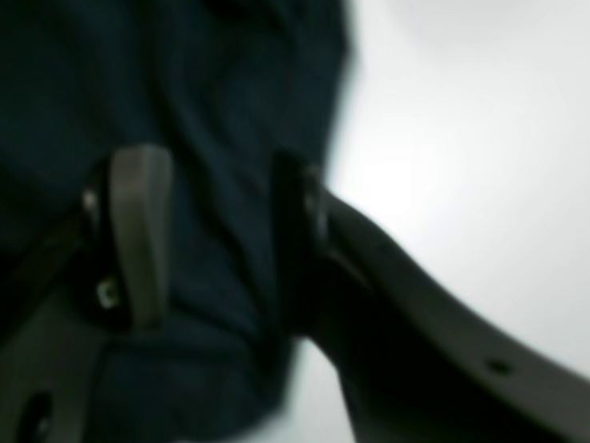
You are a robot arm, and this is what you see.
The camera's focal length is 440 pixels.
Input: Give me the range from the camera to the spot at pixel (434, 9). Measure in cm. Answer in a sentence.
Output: Seen from the camera, the spot at pixel (434, 9) lies at a depth of 20.3 centimetres.
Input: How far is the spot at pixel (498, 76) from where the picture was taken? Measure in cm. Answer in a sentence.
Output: The distance between the lens and the spot at pixel (498, 76) is 21.5 centimetres.
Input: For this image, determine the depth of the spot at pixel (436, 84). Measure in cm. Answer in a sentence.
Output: The spot at pixel (436, 84) is at a depth of 20.2 centimetres.
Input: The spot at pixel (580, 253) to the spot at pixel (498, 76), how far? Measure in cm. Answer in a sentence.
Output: Measured in 3D, the distance from the spot at pixel (580, 253) to the spot at pixel (498, 76) is 9.1 centimetres.
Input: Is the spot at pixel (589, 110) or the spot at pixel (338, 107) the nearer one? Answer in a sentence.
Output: Of the spot at pixel (589, 110) and the spot at pixel (338, 107), the shallower in depth is the spot at pixel (338, 107).
